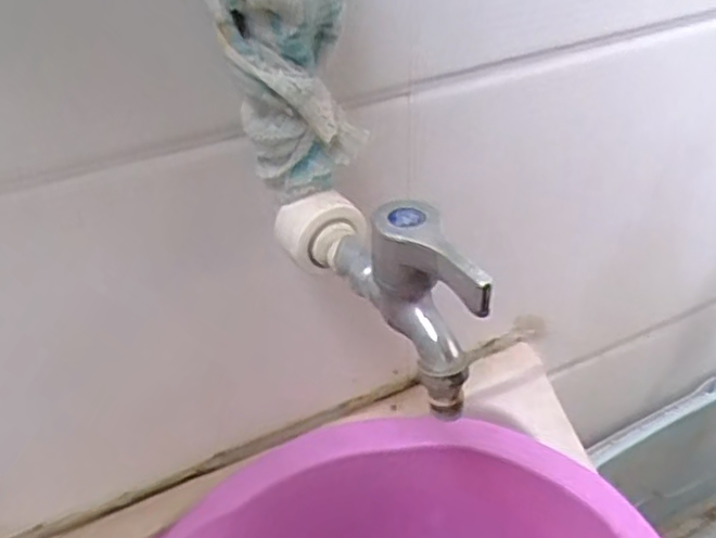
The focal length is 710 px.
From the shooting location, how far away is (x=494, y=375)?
541mm

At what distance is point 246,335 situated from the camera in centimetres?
45.7

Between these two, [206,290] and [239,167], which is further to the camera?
[206,290]

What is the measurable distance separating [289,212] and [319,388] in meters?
0.19

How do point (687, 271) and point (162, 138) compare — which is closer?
point (162, 138)

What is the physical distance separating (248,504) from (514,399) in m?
0.21

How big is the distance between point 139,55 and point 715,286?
0.62m

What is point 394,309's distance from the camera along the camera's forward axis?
0.30 meters

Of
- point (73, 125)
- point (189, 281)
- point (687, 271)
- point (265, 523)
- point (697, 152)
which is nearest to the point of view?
point (73, 125)

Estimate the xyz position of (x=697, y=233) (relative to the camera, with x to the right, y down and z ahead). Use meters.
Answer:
(0.328, -0.034, 0.685)

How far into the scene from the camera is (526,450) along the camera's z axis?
0.48m

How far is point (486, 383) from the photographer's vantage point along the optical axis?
536mm

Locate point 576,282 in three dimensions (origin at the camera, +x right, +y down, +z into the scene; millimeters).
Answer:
(199, 12, 646)

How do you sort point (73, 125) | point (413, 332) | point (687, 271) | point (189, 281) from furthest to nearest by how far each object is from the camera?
point (687, 271), point (189, 281), point (73, 125), point (413, 332)

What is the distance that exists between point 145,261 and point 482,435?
0.25 metres

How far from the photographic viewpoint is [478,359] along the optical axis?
0.55 metres

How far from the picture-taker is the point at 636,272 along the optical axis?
679mm

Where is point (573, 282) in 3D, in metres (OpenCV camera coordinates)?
(0.196, 0.012, 0.645)

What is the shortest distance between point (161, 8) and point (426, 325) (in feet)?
0.59

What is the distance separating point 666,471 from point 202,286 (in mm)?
582

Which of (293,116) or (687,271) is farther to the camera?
(687,271)

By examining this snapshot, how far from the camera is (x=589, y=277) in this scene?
647 mm

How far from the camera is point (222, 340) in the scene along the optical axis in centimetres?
45.4
